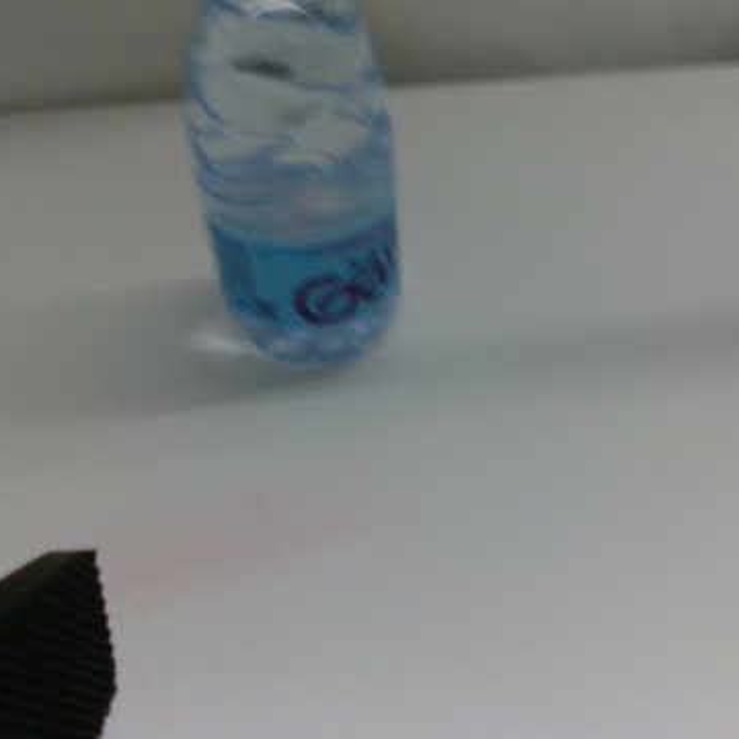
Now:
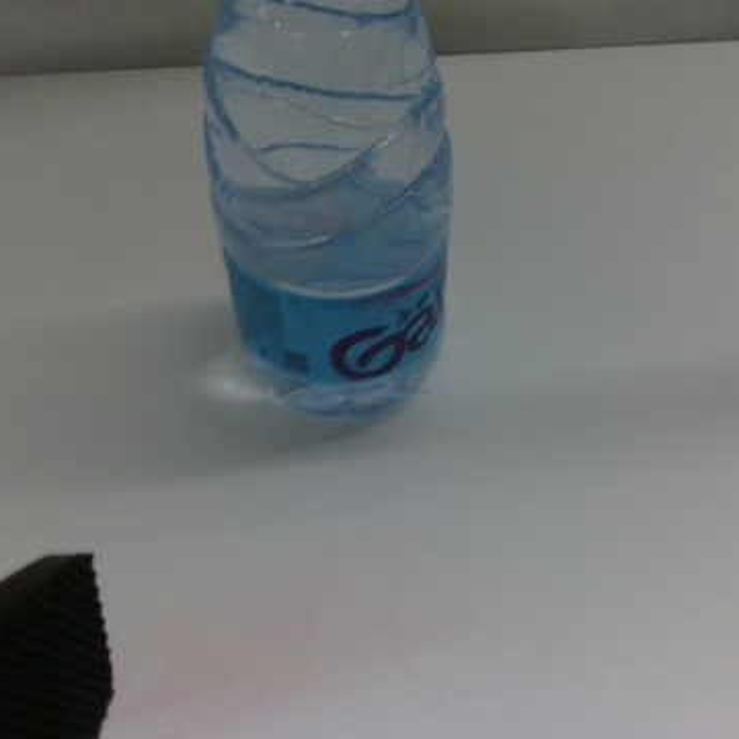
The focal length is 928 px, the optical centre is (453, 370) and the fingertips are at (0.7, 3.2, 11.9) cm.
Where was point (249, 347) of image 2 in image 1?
[230, 304]
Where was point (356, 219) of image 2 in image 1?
[311, 182]
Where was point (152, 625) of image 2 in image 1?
[136, 523]
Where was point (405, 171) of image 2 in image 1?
[350, 142]
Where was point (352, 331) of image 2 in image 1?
[310, 278]
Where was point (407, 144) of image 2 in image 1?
[351, 120]
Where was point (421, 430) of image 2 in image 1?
[384, 372]
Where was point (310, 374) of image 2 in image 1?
[279, 320]
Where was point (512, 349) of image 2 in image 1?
[461, 310]
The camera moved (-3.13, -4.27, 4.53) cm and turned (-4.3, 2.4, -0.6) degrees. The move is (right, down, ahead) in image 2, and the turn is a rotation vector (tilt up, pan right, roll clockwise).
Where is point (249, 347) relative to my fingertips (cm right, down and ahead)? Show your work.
Match in image 1: (230, 304)
Lens distortion: small
With the camera's turn undone = (230, 304) rotated by (4.3, -2.4, 0.6) degrees = (187, 230)
Disparity in y = 230 - 347 = -117 px
Pixels from centre = 230 - 370 = -140 px
Depth = (focal length * move down - pixels from centre * move ahead) / disparity = (928 * (-4.27) - (-140) * 4.53) / (-117) = (-3962.56 - (-634.2)) / (-117) = -3328.36 / (-117) = 28.4 cm
Right of the camera = (x - centre x) * depth / focal length = (249 - 453) * 28.4 / 928 = -6.2 cm
Down from the camera = (y - centre y) * depth / focal length = (347 - 370) * 28.4 / 928 = -0.7 cm
From the fingertips = (right, down, depth) - fingertips = (-6.2, -0.7, 28.4) - (0.7, 3.2, 11.9) = (-6.9, -3.9, 16.5) cm
Would closing now pinch that exact spot? no
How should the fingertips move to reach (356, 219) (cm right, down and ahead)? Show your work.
Match in image 1: (311, 182)
Lens distortion: small
With the camera's turn undone = (311, 182) rotated by (4.3, -2.4, 0.6) degrees = (270, 105)
Disparity in y = 105 - 219 = -114 px
Pixels from centre = 105 - 370 = -265 px
Depth = (focal length * move down - pixels from centre * move ahead) / disparity = (928 * (-4.27) - (-265) * 4.53) / (-114) = (-3962.56 - (-1200.45)) / (-114) = -2762.11 / (-114) = 24.2 cm
Right of the camera = (x - centre x) * depth / focal length = (356 - 453) * 24.2 / 928 = -2.5 cm
Down from the camera = (y - centre y) * depth / focal length = (219 - 370) * 24.2 / 928 = -3.9 cm
From the fingertips = (right, down, depth) - fingertips = (-2.5, -3.9, 24.2) - (0.7, 3.2, 11.9) = (-3.2, -7.1, 12.3) cm
Would closing now pinch that exact spot? no
